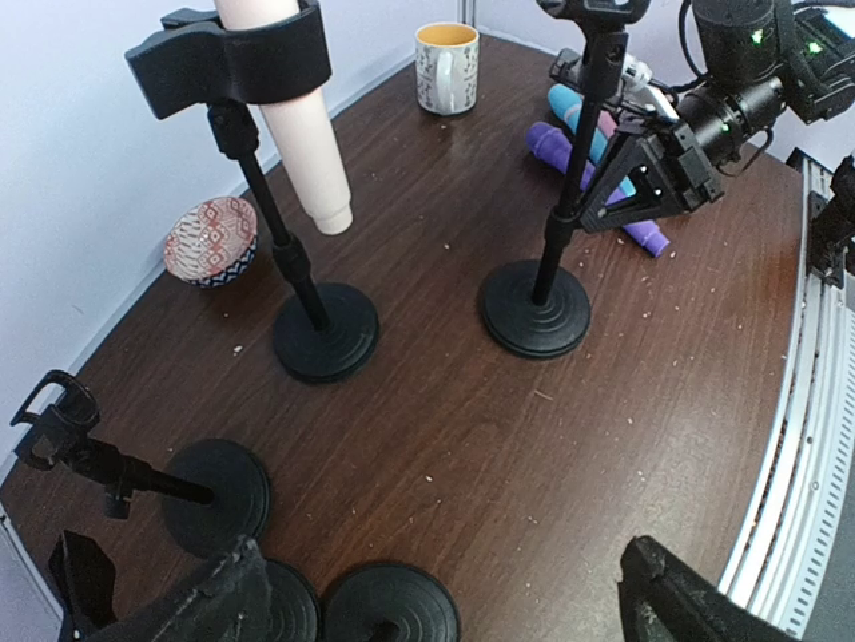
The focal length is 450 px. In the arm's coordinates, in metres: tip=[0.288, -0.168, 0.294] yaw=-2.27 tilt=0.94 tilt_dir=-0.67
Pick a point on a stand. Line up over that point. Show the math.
Stand: pixel (215, 487)
Going straight down, the gripper lands at: (457, 567)
Gap right in the picture: about -0.215 m
Gap up in the picture: about 0.053 m
Picture right, in the arm's axes = (cos(yaw), sin(yaw)) = (cos(-2.27), sin(-2.27)) = (-0.644, -0.765)
Picture up, in the arm's axes = (-sin(yaw), cos(yaw)) = (0.765, -0.644)
Move = gap right * picture right + gap up * picture up = -0.215 * (-0.644, -0.765) + 0.053 * (0.765, -0.644) = (0.179, 0.130) m
Goal = tip + move = (0.288, -0.168) + (0.179, 0.130) = (0.467, -0.038) m
Length of the move = sqrt(0.179^2 + 0.130^2) = 0.221 m
Lined up already (within 0.02 m)? 0.221 >= 0.02, so no
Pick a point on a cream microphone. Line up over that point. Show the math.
Cream microphone: pixel (298, 123)
Going straight down, the gripper lands at: (457, 567)
Gap right in the picture: about -0.074 m
Gap up in the picture: about 0.189 m
Picture right, in the arm's axes = (cos(yaw), sin(yaw)) = (cos(-2.27), sin(-2.27)) = (-0.644, -0.765)
Picture up, in the arm's axes = (-sin(yaw), cos(yaw)) = (0.765, -0.644)
Move = gap right * picture right + gap up * picture up = -0.074 * (-0.644, -0.765) + 0.189 * (0.765, -0.644) = (0.192, -0.065) m
Goal = tip + move = (0.288, -0.168) + (0.192, -0.065) = (0.480, -0.233) m
Length of the move = sqrt(0.192^2 + (-0.065)^2) = 0.203 m
Lined up already (within 0.02 m)? 0.203 >= 0.02, so no
